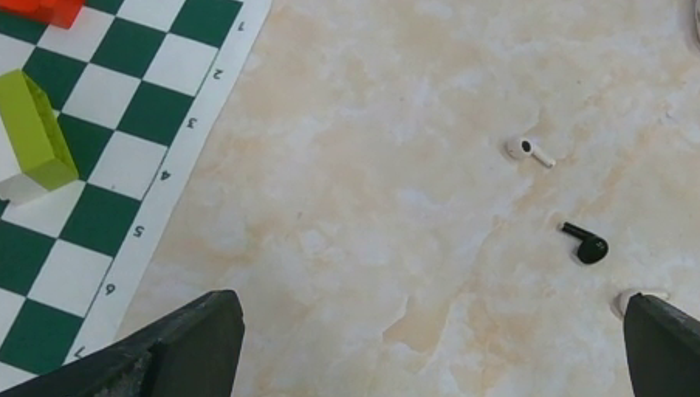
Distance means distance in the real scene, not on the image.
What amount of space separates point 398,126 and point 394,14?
82mm

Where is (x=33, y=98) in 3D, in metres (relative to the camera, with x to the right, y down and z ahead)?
(-0.181, -0.057, 0.412)

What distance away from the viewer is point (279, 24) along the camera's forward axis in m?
0.455

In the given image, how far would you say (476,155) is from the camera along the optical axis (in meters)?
0.414

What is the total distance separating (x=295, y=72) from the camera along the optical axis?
44.2cm

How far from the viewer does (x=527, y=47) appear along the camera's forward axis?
438 millimetres

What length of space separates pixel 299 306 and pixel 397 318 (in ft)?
0.186

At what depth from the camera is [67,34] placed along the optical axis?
0.460 m

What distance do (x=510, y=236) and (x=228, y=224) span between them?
169 mm

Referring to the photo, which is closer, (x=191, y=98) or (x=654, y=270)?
(x=654, y=270)

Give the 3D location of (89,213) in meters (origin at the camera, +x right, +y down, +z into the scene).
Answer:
(-0.153, 0.009, 0.416)

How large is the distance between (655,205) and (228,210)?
0.261 meters

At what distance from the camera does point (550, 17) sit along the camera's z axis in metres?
0.445

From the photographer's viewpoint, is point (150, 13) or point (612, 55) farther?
point (150, 13)

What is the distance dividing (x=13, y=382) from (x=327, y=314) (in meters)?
0.175

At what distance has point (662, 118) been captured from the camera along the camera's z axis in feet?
1.360

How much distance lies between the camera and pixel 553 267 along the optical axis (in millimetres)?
387

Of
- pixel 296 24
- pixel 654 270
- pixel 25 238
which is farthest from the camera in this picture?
pixel 296 24

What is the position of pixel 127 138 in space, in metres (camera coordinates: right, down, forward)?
(-0.135, -0.036, 0.431)

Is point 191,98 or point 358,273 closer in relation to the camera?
point 358,273

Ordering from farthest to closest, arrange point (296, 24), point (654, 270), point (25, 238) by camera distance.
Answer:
point (296, 24) → point (25, 238) → point (654, 270)

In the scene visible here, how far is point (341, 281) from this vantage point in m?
0.393

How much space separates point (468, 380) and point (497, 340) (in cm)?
2.9
